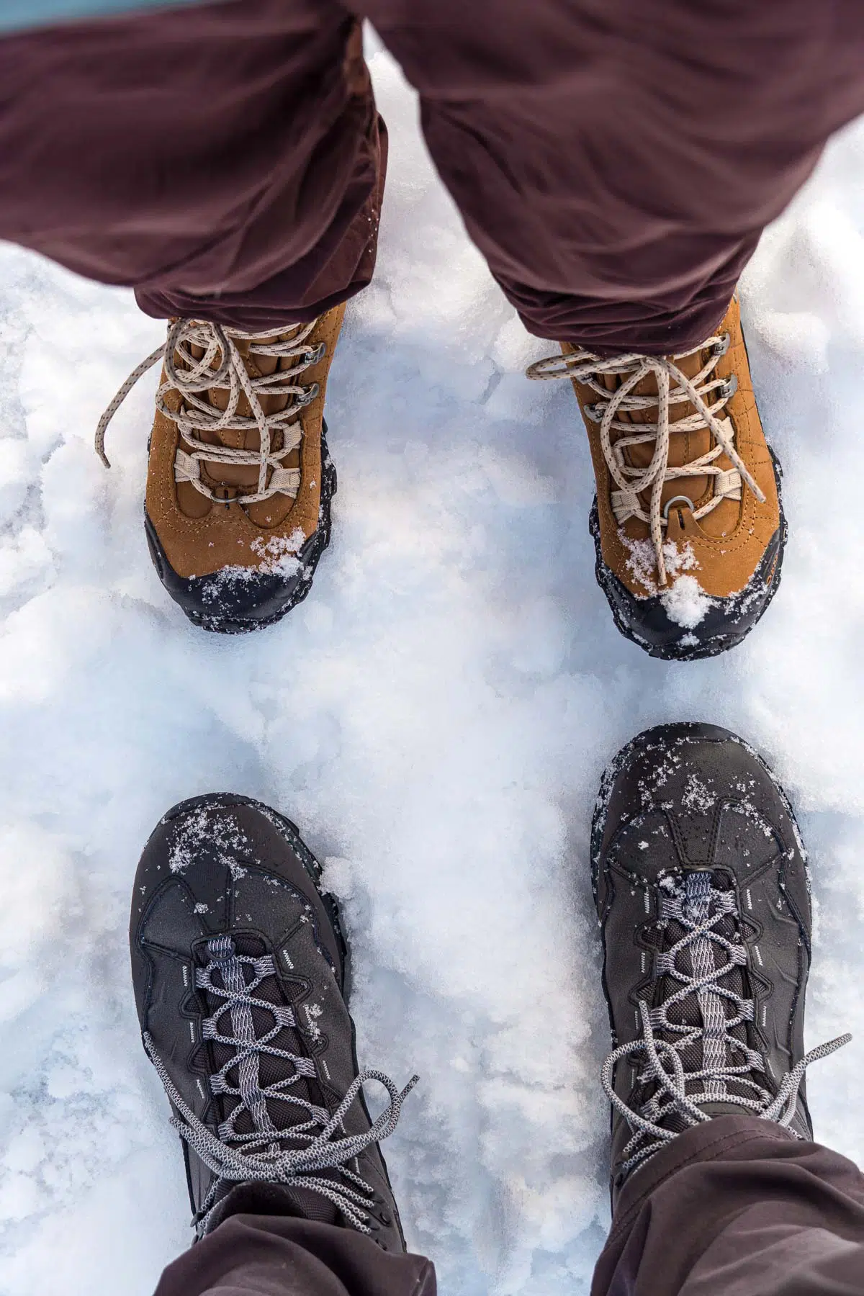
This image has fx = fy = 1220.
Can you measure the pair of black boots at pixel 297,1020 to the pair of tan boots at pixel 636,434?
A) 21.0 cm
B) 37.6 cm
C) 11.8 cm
B) 37.6 cm
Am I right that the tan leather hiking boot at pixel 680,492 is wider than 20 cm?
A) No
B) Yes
A) No
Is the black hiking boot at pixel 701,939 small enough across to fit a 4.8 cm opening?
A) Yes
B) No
B) No
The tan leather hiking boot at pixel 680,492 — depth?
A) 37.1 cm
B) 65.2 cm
B) 65.2 cm
